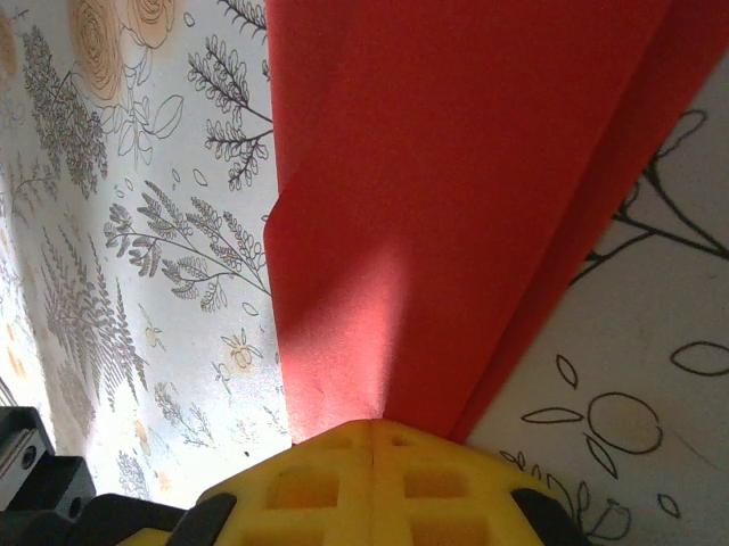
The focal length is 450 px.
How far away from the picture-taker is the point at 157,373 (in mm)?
174

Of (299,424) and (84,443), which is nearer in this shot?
(299,424)

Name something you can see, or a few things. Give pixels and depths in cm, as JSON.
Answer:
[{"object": "folded red paper sheet", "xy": [456, 171], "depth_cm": 6.3}]

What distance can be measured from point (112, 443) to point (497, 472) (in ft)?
0.833

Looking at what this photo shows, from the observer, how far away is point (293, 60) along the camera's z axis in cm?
8.0

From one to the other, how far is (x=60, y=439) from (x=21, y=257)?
0.163 m

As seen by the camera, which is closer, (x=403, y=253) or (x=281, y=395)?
(x=403, y=253)

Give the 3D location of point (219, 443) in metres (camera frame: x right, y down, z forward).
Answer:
(-0.050, 0.058, 0.150)

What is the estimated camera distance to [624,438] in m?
0.060

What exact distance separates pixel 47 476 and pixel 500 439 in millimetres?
130

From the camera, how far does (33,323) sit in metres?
0.319

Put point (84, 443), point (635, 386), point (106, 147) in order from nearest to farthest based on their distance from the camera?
point (635, 386) < point (106, 147) < point (84, 443)

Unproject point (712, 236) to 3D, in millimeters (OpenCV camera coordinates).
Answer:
(38, -4, 48)

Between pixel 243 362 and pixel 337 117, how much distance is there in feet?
0.255

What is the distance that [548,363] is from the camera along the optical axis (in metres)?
0.065

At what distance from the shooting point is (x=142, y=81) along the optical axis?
0.411ft

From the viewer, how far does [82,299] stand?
0.717 feet

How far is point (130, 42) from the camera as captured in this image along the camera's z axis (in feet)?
0.408
